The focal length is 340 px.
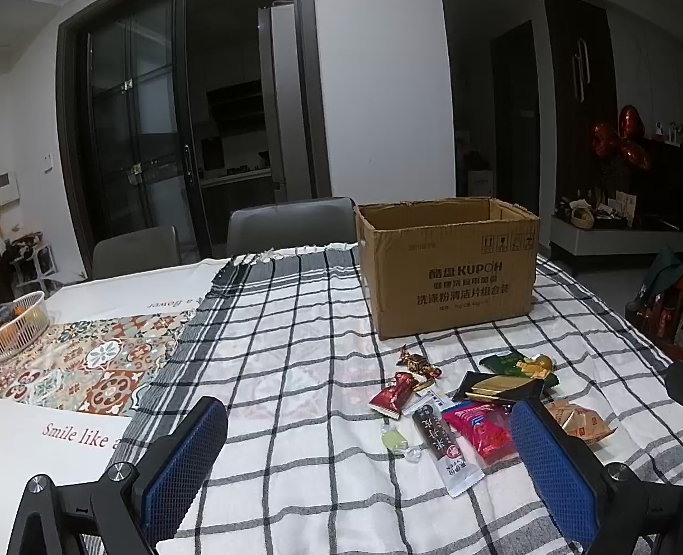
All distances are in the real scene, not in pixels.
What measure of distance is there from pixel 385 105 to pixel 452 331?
1304mm

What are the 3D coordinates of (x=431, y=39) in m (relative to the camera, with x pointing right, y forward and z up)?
(0.389, 1.290, 1.124)

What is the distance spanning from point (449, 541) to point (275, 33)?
199.0cm

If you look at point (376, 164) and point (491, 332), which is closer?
point (491, 332)

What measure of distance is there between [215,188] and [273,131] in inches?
79.33

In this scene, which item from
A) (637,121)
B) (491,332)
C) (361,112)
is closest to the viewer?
(491,332)

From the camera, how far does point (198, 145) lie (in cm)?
363.3

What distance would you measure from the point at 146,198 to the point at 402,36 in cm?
156.4

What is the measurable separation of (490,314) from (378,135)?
125.2 centimetres

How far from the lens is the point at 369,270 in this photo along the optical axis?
1.502 ft

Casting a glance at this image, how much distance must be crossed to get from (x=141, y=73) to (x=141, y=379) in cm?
180.5

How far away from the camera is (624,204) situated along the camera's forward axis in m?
1.990

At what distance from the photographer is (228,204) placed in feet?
11.590

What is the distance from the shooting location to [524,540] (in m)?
0.171

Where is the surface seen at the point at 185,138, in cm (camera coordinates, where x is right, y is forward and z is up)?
(-81.9, 155.6, 73.0)

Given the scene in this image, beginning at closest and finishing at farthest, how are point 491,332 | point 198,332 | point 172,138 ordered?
point 491,332, point 198,332, point 172,138

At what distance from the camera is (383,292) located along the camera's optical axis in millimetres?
422

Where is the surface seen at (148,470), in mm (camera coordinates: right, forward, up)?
(-49, 66, -46)

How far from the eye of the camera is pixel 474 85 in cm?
321.3

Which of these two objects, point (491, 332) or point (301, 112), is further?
point (301, 112)

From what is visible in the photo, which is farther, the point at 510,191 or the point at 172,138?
the point at 510,191

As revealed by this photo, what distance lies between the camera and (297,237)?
923 mm

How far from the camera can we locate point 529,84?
7.768ft
